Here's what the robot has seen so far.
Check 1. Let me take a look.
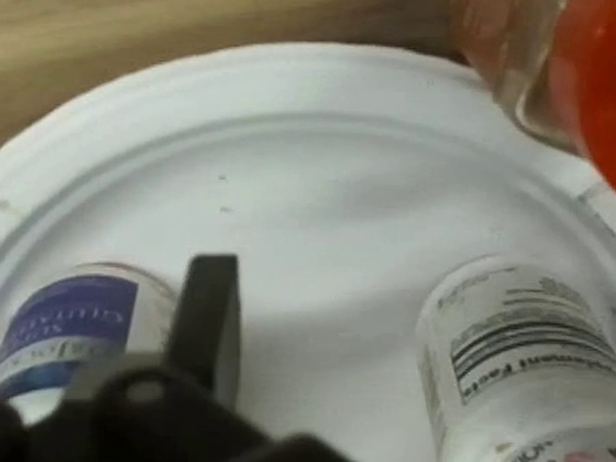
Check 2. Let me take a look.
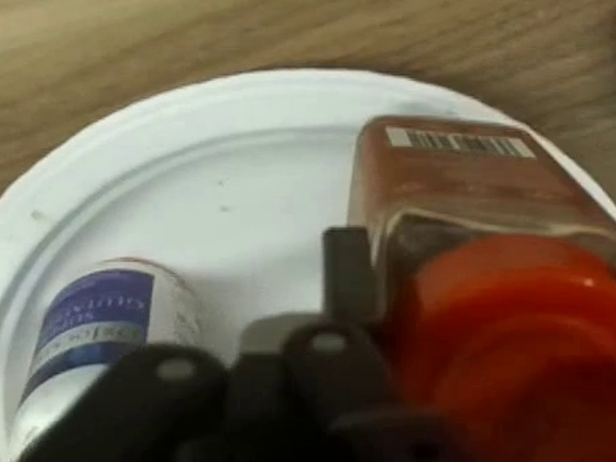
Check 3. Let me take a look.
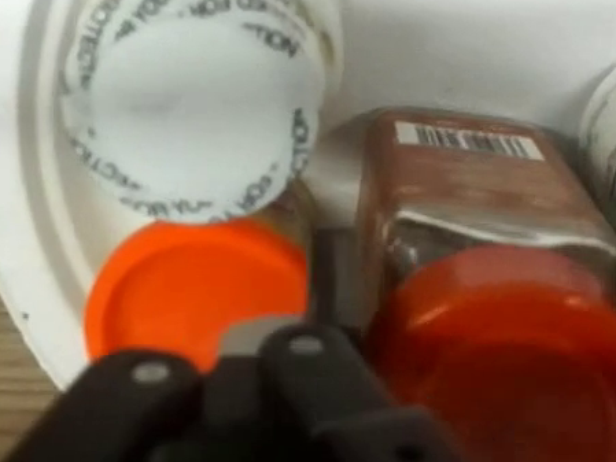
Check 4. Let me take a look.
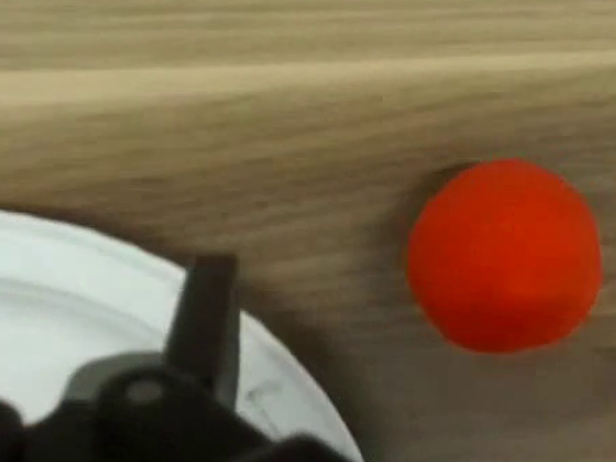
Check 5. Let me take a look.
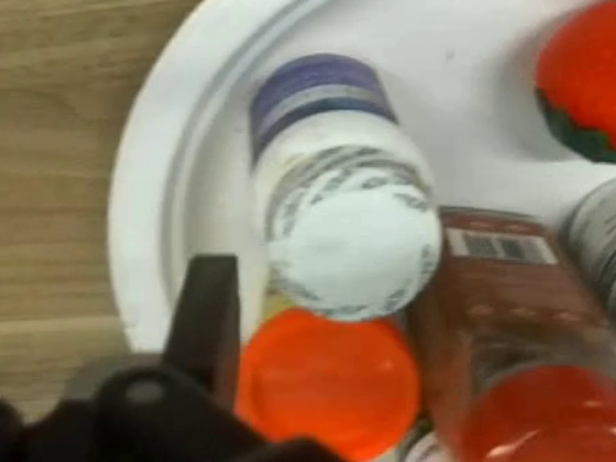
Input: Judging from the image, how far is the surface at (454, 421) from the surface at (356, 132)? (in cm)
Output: 7.5 centimeters.
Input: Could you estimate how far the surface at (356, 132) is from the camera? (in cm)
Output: 23.3 centimeters.
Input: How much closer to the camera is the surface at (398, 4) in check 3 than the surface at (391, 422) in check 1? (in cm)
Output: 5.1 centimeters.
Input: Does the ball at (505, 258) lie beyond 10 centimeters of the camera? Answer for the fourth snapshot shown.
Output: Yes.
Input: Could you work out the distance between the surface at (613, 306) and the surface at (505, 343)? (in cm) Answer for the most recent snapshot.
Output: 5.0 centimeters.
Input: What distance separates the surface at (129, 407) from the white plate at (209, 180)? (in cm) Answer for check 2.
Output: 17.7 centimeters.
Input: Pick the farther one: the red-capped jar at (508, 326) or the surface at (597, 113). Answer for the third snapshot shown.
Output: The surface at (597, 113).
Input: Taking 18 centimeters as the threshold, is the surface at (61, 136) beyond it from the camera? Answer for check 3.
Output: Yes.
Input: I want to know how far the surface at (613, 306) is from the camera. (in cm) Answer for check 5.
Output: 27.9 centimeters.
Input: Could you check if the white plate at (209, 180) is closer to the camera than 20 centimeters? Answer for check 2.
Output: No.
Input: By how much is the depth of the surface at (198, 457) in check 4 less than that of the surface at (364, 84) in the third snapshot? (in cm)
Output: 13.1 centimeters.
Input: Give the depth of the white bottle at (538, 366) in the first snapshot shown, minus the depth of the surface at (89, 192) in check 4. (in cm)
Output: -3.9 centimeters.
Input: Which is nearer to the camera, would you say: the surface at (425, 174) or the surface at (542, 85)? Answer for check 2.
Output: The surface at (425, 174).
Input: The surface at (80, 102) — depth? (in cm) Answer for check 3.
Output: 15.0 centimeters.
